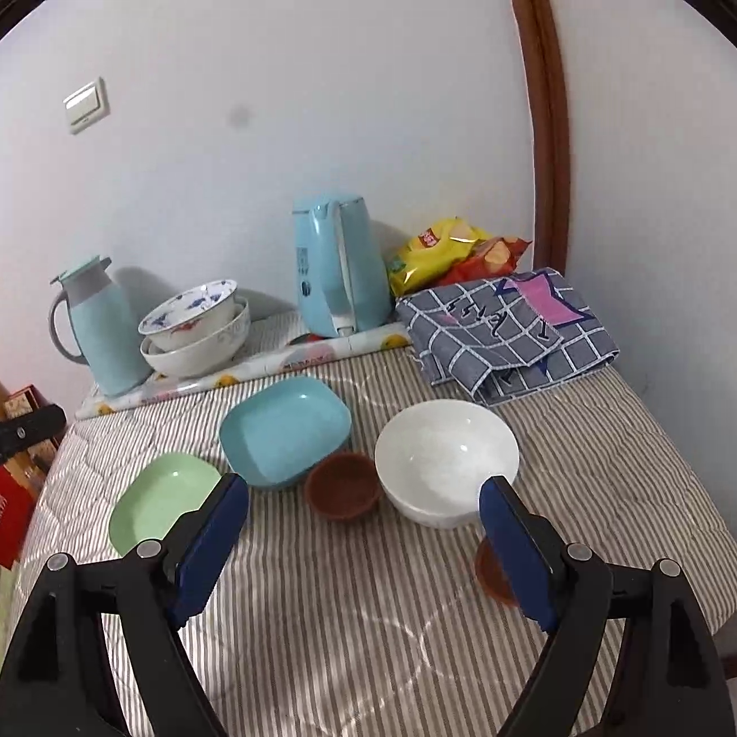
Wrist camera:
**After the wrist spins the camera 360 degrees about its viewing axis, where does the brown bowl located at (487, 569) appear, left or right?**
right

**If the green plate located at (176, 485) were pushed sideways toward the image's nearest edge, would it go right or left?**
left

